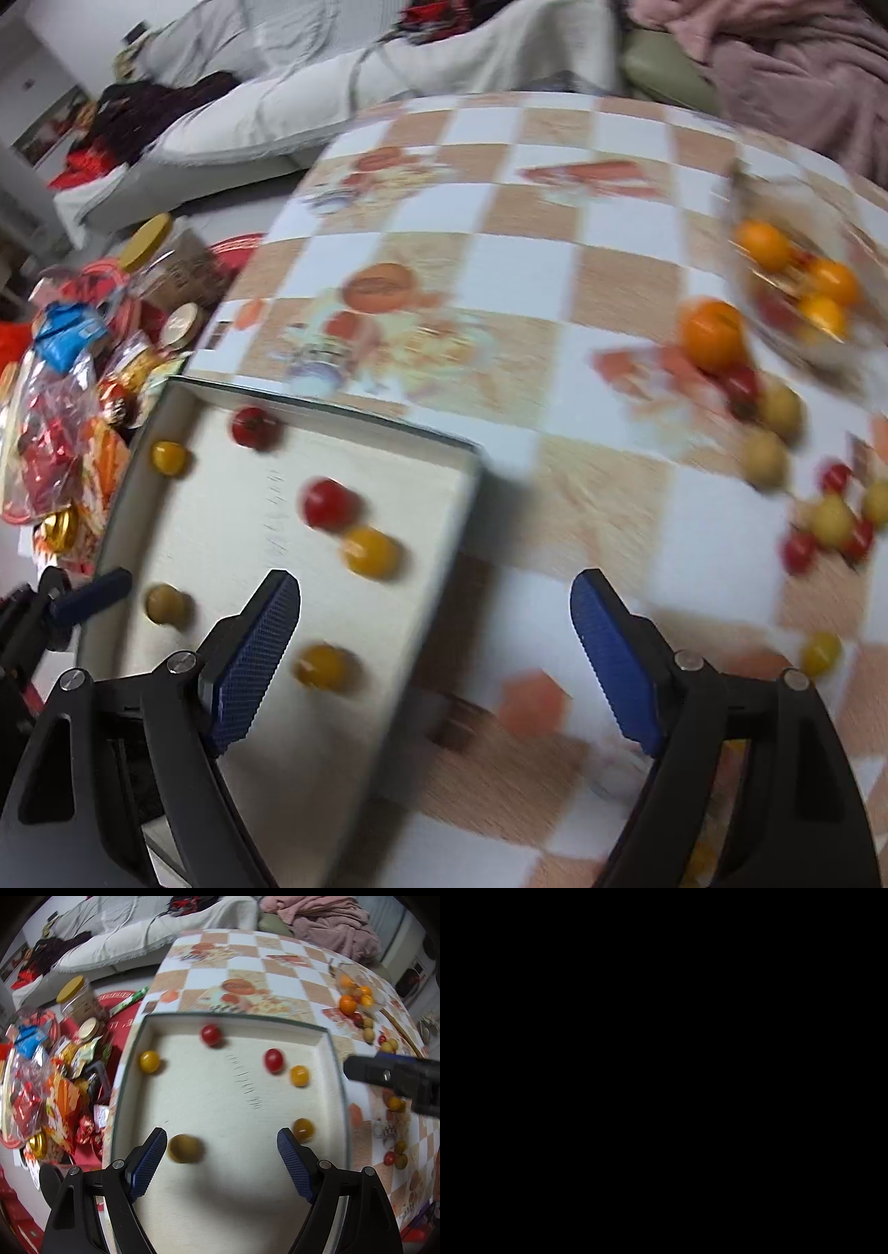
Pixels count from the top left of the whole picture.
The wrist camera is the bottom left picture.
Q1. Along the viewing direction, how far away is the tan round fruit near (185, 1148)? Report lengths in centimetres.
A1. It's roughly 12.4 centimetres from the lens.

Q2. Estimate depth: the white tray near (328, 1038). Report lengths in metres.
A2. Looks like 0.160 metres.

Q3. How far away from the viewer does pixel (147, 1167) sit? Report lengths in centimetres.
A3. 7.5 centimetres from the camera.

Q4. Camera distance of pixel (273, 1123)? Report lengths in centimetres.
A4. Pixel (273, 1123) sits about 15.4 centimetres away.

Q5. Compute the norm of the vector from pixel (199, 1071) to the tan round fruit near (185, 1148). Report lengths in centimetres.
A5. Estimated: 7.9 centimetres.

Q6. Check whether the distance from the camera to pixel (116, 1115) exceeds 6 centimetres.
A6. Yes.

